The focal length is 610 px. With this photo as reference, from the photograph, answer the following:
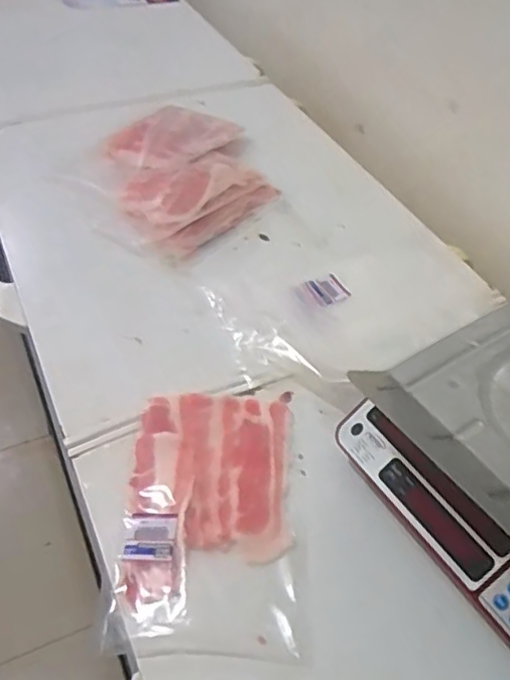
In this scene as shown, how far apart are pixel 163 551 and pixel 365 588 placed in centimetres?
20.6

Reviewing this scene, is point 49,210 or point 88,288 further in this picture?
point 49,210

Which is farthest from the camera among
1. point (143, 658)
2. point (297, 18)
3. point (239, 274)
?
point (297, 18)

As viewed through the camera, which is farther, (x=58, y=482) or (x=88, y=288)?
(x=58, y=482)

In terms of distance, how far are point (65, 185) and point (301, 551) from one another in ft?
2.486

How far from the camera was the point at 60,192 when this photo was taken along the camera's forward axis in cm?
105.9

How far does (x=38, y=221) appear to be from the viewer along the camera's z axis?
1027 mm

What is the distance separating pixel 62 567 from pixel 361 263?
1.206 m

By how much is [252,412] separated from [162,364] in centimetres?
15.4

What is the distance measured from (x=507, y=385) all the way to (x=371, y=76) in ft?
2.527

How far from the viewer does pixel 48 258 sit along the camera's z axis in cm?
96.4

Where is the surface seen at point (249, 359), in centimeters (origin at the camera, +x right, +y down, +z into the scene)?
(-0.8, 2.4, 79.1)

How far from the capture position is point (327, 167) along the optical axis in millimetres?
1172

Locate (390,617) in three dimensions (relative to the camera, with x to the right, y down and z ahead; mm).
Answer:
(133, 271, 607)

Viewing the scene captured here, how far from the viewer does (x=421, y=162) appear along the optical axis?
1.163m

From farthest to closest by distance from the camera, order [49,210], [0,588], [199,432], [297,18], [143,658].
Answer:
[0,588]
[297,18]
[49,210]
[199,432]
[143,658]

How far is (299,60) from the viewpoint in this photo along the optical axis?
128.9cm

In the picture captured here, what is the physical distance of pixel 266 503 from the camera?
66.3cm

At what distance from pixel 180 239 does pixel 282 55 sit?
629mm

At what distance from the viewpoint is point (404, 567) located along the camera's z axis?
65.6cm

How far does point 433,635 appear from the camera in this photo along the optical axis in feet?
1.979

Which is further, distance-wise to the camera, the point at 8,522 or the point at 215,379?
the point at 8,522

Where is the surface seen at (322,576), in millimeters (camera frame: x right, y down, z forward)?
(67, 237, 619)
